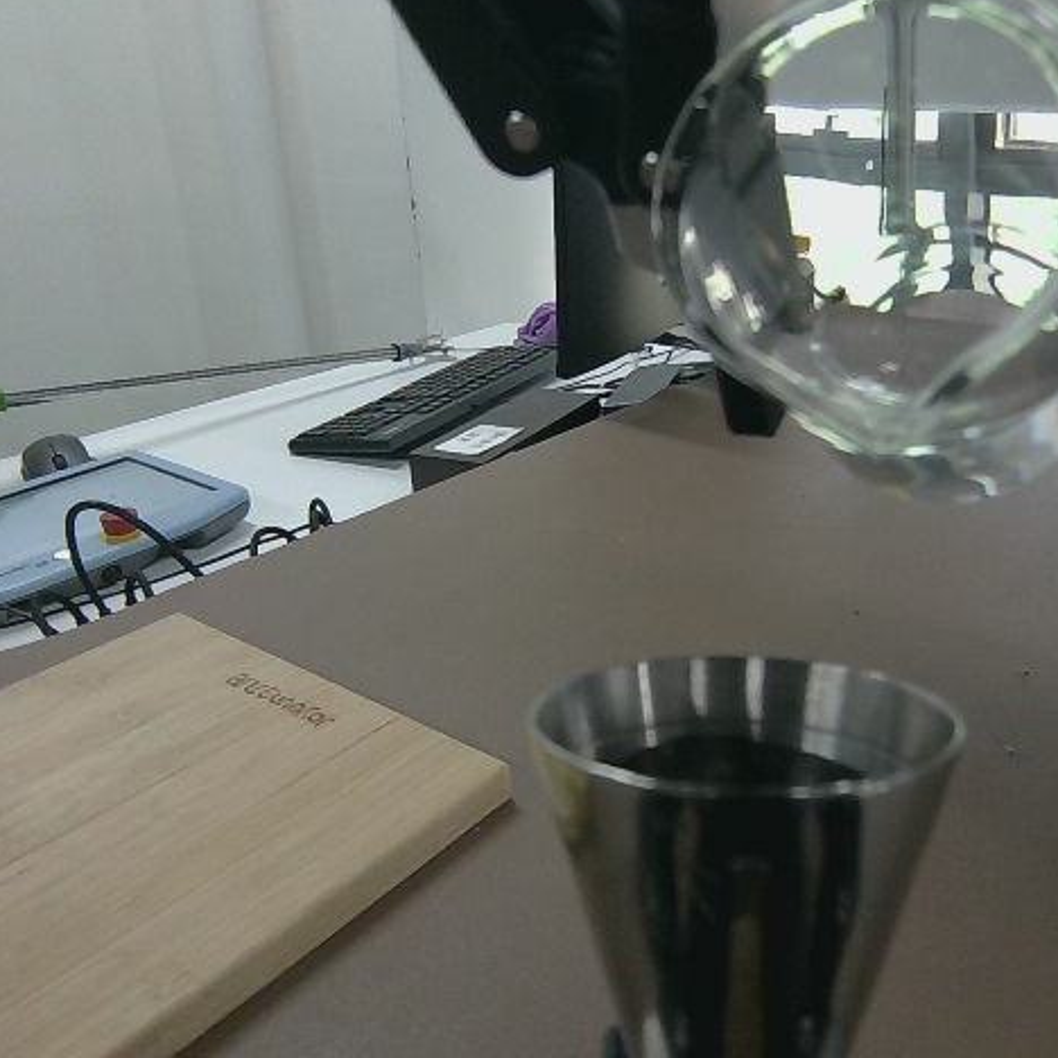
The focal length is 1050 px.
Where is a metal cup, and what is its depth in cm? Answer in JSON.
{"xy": [742, 844], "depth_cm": 10.3}
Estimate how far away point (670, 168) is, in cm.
11.9
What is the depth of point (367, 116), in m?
2.248
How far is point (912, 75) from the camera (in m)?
0.105
